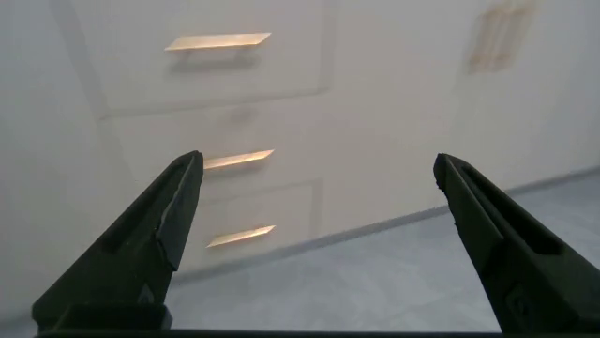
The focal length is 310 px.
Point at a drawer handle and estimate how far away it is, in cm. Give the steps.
Position in the image: (192, 42)
Edge pixels: (171, 43), (264, 40)
Size in the image = √((264 - 171)² + (43 - 40)²) = 93 px
True size ≈ 15.0 cm
Depth = focal length · true size / size in the image = 310 · 15.0 / 93 = 50.0 cm
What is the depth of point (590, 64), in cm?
88.7
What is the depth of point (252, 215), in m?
0.736
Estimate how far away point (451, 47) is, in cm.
67.3
